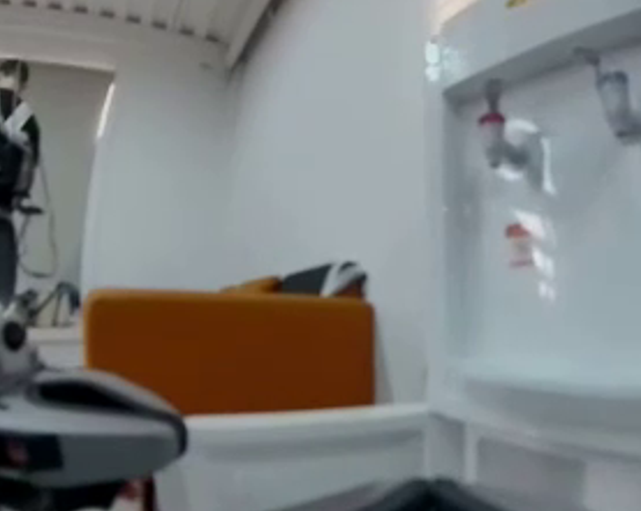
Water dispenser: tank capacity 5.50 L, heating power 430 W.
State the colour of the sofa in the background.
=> orange
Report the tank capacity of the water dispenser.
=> The tank capacity of the water dispenser is 5.50 L.
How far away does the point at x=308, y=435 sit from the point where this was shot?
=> ~31.8 cm.
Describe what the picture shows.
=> A white water dispenser with two taps stands on the right of a white-walled room, with an orange sofa behind it and parts of robotic equipment on the left.
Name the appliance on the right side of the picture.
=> a water dispenser
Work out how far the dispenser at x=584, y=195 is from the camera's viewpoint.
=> ~23.3 cm.
